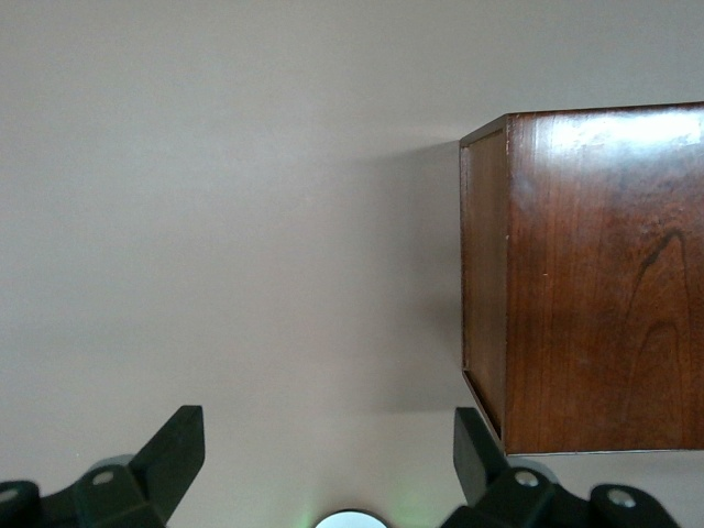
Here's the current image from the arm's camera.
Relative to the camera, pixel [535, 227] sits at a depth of 0.399 meters.
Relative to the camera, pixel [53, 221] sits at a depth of 0.630 meters.
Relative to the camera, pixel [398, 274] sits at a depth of 0.627 meters.
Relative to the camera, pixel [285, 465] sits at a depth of 0.689 meters.
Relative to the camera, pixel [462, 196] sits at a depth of 0.594 meters.
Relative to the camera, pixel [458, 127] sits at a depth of 0.587 meters.
